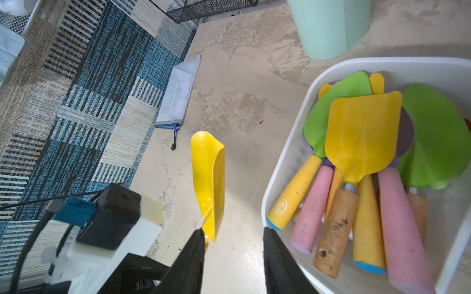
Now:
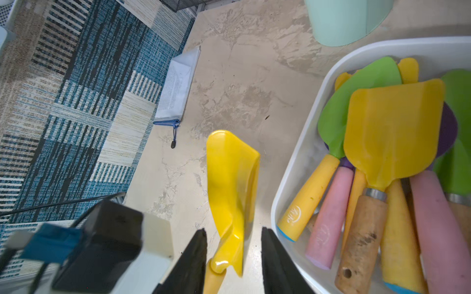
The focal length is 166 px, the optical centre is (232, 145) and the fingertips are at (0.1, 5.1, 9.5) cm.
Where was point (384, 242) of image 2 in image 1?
[355, 227]
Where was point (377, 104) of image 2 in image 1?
[352, 111]
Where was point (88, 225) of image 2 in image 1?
[100, 200]
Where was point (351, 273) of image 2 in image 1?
[326, 253]
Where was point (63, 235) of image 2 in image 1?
[83, 205]
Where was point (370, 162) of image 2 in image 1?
[346, 161]
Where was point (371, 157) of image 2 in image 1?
[347, 157]
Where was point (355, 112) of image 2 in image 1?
[334, 118]
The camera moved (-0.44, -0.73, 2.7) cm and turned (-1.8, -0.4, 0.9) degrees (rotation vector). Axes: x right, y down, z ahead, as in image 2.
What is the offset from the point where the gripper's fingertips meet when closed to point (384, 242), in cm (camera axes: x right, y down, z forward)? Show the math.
In image 1: (355, 227)
Lens distortion: small
Corrected for the turn = (355, 227) rotated by (1.8, 0.4, -0.9) degrees = (356, 219)
Shift in x = 356 - 384 = -28 px
Pixels from centre = 356 - 232 = 124 px
Depth = (focal length * move right - pixels from centre * move ahead) / shift = (166 * (-0.44) - 124 * 2.7) / (-28) = (-73.04 - 334.8) / (-28) = -407.84 / (-28) = 14.6 cm
Right of the camera: about 13.4 cm
Down from the camera: about 8.0 cm
Offset = (right, down, depth) - fingertips = (13.4, 8.0, 14.6) - (0.1, 5.1, 9.5) = (13.3, 2.9, 5.1) cm
Would the fingertips close on that exact spot? no
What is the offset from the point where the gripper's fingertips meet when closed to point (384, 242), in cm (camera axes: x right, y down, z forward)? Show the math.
In image 1: (355, 227)
Lens distortion: small
Corrected for the turn = (355, 227) rotated by (1.8, 0.4, -0.9) degrees = (356, 219)
Shift in x = 356 - 384 = -28 px
Pixels from centre = 356 - 232 = 124 px
Depth = (focal length * move right - pixels from centre * move ahead) / shift = (166 * (-0.44) - 124 * 2.7) / (-28) = (-73.04 - 334.8) / (-28) = -407.84 / (-28) = 14.6 cm
Right of the camera: about 13.5 cm
Down from the camera: about 8.0 cm
Offset = (right, down, depth) - fingertips = (13.5, 8.0, 14.6) - (0.1, 5.1, 9.5) = (13.4, 2.9, 5.1) cm
Would the fingertips close on that exact spot? no
